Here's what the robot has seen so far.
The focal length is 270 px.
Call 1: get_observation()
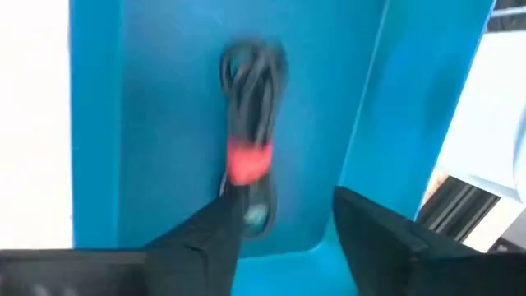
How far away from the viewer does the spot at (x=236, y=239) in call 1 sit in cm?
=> 9.2 cm.
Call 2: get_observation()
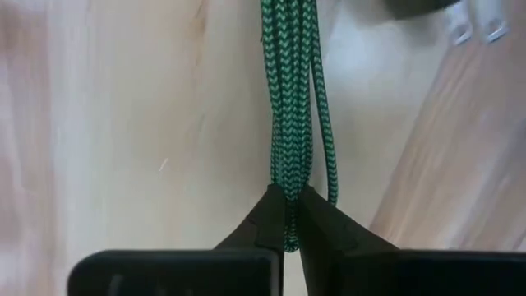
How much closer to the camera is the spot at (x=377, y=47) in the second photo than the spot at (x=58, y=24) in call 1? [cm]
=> 3.4 cm.
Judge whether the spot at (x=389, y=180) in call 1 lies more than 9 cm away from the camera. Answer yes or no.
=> Yes.
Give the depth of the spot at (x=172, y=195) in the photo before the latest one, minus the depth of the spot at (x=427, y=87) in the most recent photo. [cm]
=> 7.5 cm.
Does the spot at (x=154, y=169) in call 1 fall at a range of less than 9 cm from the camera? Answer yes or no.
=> No.
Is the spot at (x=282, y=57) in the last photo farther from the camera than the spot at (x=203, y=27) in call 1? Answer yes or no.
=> No.
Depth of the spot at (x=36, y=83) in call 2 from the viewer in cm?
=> 9.2 cm.
